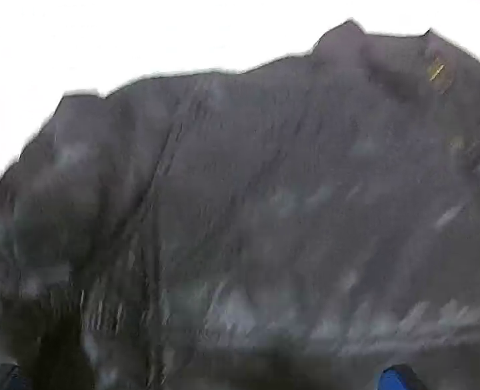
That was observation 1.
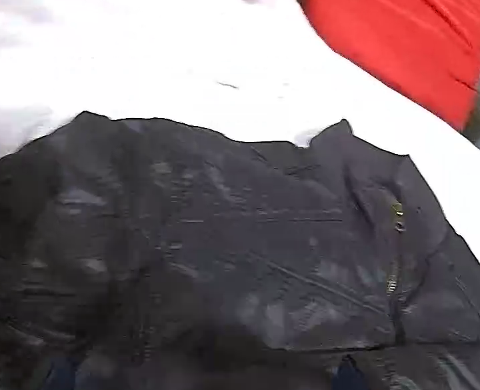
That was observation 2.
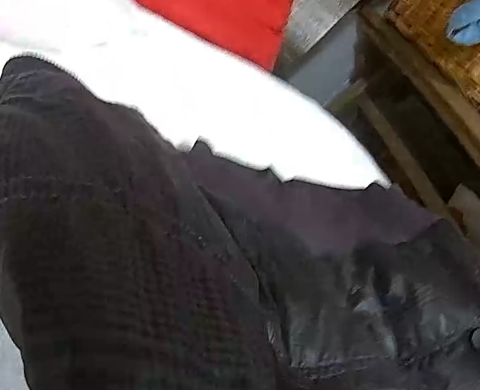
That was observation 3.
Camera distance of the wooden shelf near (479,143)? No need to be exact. 726 mm.
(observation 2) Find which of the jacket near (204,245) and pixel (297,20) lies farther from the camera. Pixel (297,20).
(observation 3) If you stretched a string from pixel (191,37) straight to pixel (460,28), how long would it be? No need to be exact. 515 mm.
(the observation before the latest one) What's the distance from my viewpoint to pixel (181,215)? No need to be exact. 247 mm.
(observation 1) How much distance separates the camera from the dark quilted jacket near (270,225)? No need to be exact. 197 mm.
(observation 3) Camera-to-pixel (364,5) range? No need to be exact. 1024 mm.
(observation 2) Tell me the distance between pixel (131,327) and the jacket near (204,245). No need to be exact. 71 mm.
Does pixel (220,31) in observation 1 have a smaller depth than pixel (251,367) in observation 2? No.
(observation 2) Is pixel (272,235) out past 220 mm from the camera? Yes.
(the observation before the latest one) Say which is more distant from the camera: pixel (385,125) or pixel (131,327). Pixel (385,125).
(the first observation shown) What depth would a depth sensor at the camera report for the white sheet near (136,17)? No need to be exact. 401 mm.
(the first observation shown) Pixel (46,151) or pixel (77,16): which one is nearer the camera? Pixel (46,151).
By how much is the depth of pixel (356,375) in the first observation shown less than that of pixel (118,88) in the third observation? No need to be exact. 255 mm.
